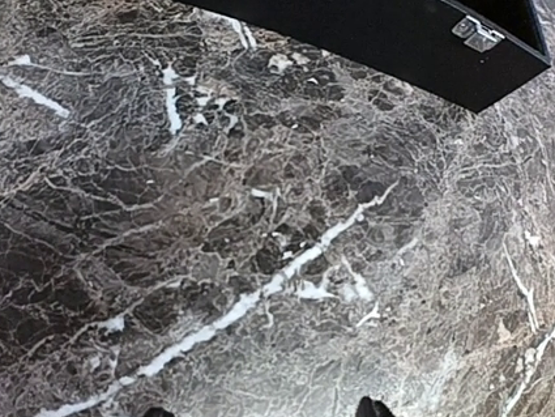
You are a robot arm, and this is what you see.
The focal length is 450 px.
In terms of distance from the camera, does the surface at (186,232) exceed the surface at (409,153)? (Y/N)
N
Measure the straight-line distance from the surface at (4,198) to the surface at (409,153).
about 22.8 cm
Estimate how far from the lens the surface at (323,330) is.
about 21.8 cm
distance from the surface at (370,179) to the surface at (200,147)?
about 9.9 cm
